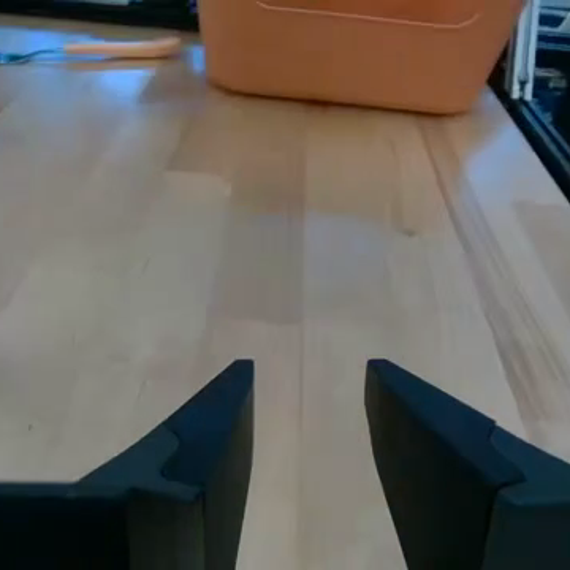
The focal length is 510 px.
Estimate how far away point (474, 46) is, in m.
0.392
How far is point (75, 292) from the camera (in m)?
0.252
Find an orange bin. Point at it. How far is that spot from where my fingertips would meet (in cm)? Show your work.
Where the fingertips would meet: at (308, 380), depth ≈ 11.0 cm
Orange bin: at (399, 54), depth ≈ 39.7 cm
Ahead = object depth - fingertip depth = 39.7 - 11.0 = 28.7 cm
Right of the fingertips ≈ 9.8 cm
Down from the fingertips ≈ -20.3 cm
Straight-line distance = √(ahead² + right² + down²) = √(28.7² + 9.8² + (-20.3)²) = 36.5 cm
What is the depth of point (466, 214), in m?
0.332
